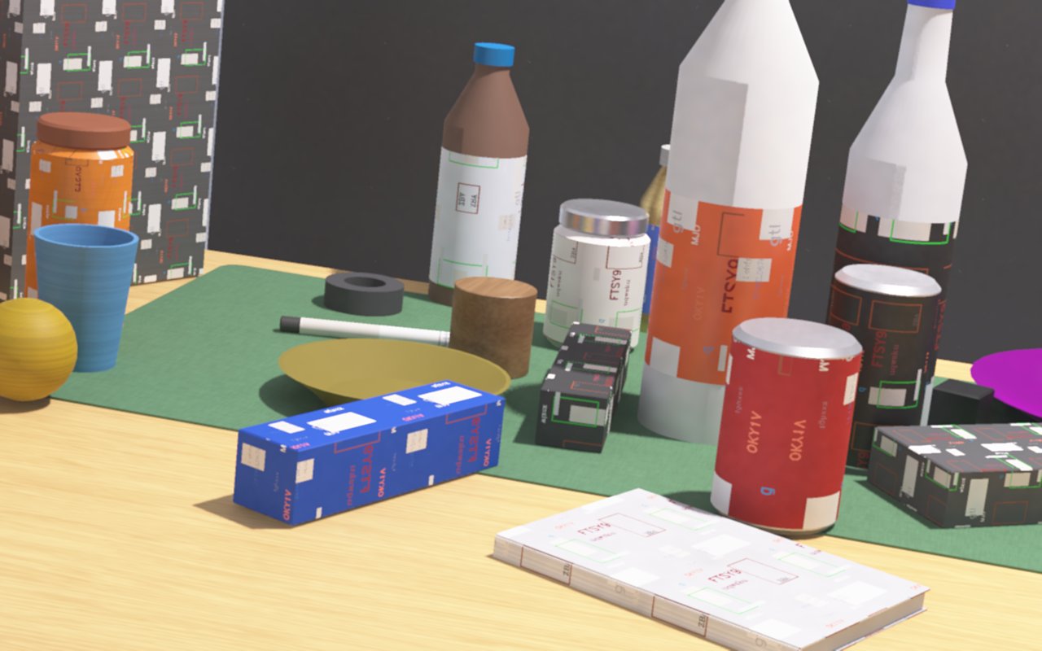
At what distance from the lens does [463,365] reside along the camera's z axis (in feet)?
4.797

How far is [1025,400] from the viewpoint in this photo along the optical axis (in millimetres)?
1560

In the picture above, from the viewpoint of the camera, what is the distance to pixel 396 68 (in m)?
2.078

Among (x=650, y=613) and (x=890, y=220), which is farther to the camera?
(x=890, y=220)

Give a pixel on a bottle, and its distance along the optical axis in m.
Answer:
[479, 178], 1.657 m

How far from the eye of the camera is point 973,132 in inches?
77.99

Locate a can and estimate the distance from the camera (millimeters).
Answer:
[785, 425], 1227 millimeters

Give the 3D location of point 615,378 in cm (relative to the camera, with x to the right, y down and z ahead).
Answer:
(6.0, 3.4, 139.7)

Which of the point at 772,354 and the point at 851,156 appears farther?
the point at 851,156

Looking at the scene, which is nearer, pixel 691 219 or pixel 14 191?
pixel 691 219

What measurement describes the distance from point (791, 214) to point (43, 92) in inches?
21.19

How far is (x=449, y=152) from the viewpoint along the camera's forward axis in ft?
5.463

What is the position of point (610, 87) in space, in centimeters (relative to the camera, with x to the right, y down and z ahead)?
(8.3, -22.1, 204.0)

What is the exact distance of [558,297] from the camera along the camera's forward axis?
158.5 cm

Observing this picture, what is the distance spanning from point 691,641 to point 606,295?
52.3cm

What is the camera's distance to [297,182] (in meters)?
2.123

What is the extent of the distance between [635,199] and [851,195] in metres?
0.644

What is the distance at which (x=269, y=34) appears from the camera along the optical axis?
2096 millimetres

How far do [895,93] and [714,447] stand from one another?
255 mm
